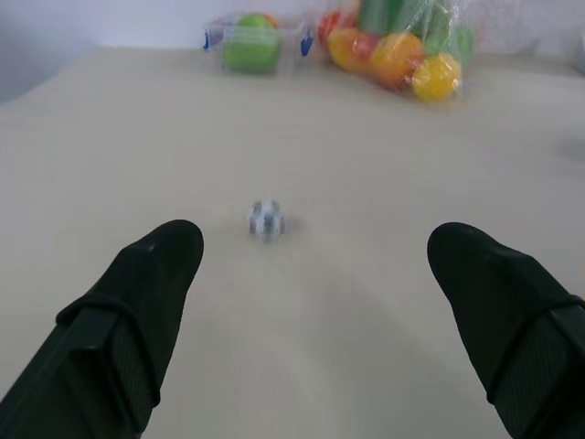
[request] What's the length of the vector from the point at (516, 342) to the ball at (266, 220) (centimeters)?
[reply] 17.2
[request] How much deeper does the ball at (266, 220) sit in the image than the point at (516, 342) (centimeters)?
[reply] 16.0
[request] In this picture, how far from the camera is the point at (546, 280) (centimeters)?
[reply] 6.8
[request] In this image, which is closer: the point at (523, 287) or the point at (293, 245)?
[reply] point at (523, 287)
[request] Tell me the distance between the camera and the point at (166, 358). Give it in centimeters.
[reply] 7.8
[request] Between the point at (430, 258) and the point at (130, 262), which is further from where the shot was taken?
[reply] point at (430, 258)
[request] I want to know how far the point at (523, 287) is from the point at (430, 258). Give it in centimeters.
[reply] 3.8
